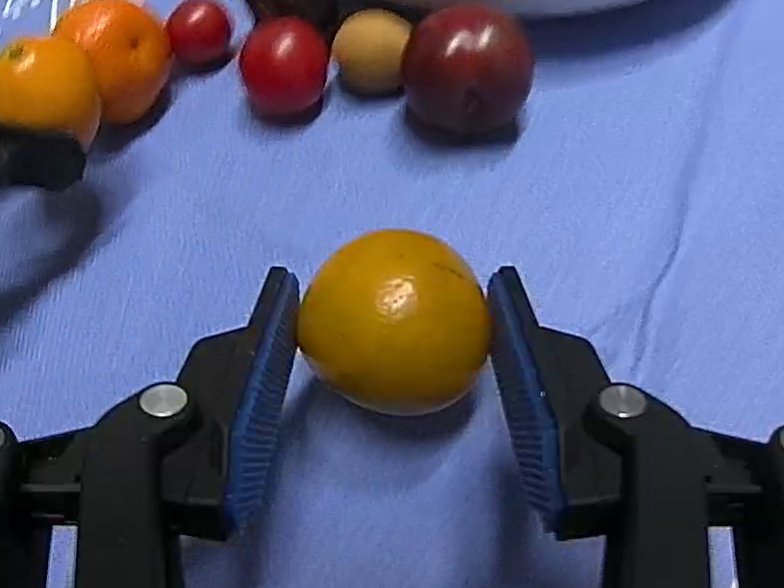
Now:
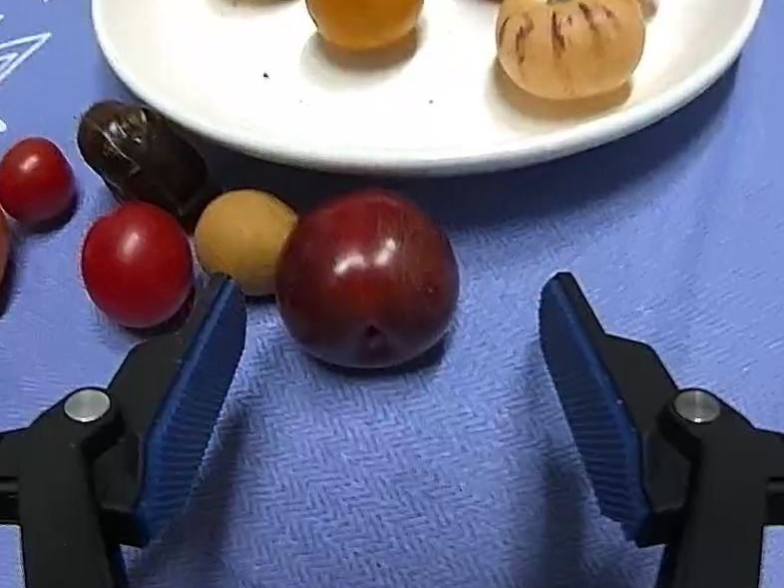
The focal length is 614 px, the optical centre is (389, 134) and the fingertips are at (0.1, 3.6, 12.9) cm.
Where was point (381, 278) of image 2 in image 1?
[481, 53]
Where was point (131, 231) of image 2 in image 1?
[284, 37]
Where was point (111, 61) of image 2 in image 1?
out of view
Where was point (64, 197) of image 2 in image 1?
[221, 43]
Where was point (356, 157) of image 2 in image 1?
out of view
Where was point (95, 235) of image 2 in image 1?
[253, 45]
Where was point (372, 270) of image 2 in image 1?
[475, 47]
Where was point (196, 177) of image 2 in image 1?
[330, 12]
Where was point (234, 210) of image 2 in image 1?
[365, 21]
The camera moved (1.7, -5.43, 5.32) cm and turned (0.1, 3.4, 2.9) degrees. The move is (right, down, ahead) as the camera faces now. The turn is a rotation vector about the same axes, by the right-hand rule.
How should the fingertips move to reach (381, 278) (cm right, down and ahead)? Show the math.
In image 1: (481, 53)
Lens distortion: small
Corrected for the turn = (481, 53) rotated by (-0.1, -3.4, -2.9) degrees = (440, 51)
Shift in y = 51 − 278 = -227 px
Pixels from centre = 51 − 134 = -83 px
Depth = (focal length × move down − pixels from centre × move ahead) / shift = (614 × (-5.43) − (-83) × 5.32) / (-227) = (-3334.02 − (-441.56)) / (-227) = -2892.46 / (-227) = 12.7 cm
Right of the camera = (x − centre x) × depth / focal length = (381 − 389) × 12.7 / 614 = -0.2 cm
Down from the camera = (y − centre y) × depth / focal length = (278 − 134) × 12.7 / 614 = 3.0 cm
From the fingertips = (right, down, depth) − fingertips = (-0.2, 3.0, 12.7) − (0.1, 3.6, 12.9) = (-0.3, -0.6, -0.2) cm
Would closing now pinch that exact spot? yes
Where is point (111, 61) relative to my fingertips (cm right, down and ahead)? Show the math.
In image 1: out of view, so can't triangulate
Depth by eye ≈ 17.3 cm
Right of the camera ≈ -8.5 cm
Down from the camera ≈ -2.2 cm
From the fingertips = (right, down, depth) − fingertips = (-8.5, -2.2, 17.3) − (0.1, 3.6, 12.9) = (-8.6, -5.8, 4.4) cm
Would closing now pinch that exact spot? no
